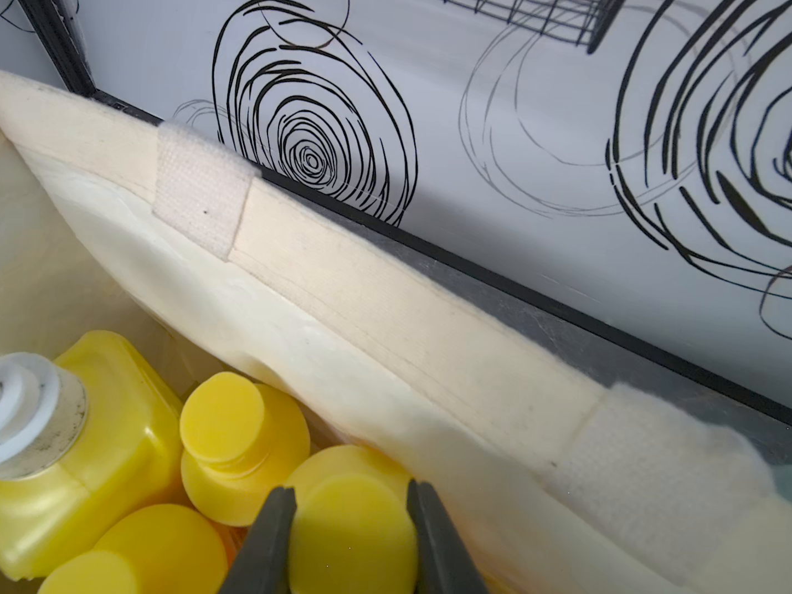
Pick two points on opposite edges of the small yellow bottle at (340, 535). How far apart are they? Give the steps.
Actual span ~ 2.6 cm
Endpoints: (290, 537), (415, 534)
Span in the image = sqrt((415 - 290)**2 + (537 - 534)**2) = 125 px
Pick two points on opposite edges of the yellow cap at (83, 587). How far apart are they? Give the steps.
Actual span ~ 2.6 cm
Endpoints: (40, 587), (138, 587)
Span in the image = 138 - 40 = 98 px
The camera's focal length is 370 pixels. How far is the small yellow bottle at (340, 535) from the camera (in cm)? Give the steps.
Depth = focal length * actual span / span in the image = 370 * 2.6 / 125 = 7.7 cm
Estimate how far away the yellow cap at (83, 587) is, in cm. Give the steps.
Depth = focal length * actual span / span in the image = 370 * 2.6 / 98 = 9.8 cm
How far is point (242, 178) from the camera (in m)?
0.130
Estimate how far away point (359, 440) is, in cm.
13.6
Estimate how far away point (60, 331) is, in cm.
19.3
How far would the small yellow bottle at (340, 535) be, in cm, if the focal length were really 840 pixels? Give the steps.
Depth = focal length * actual span / span in the image = 840 * 2.6 / 125 = 17.5 cm
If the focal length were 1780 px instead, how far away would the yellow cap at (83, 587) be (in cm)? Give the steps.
Depth = focal length * actual span / span in the image = 1780 * 2.6 / 98 = 47.2 cm
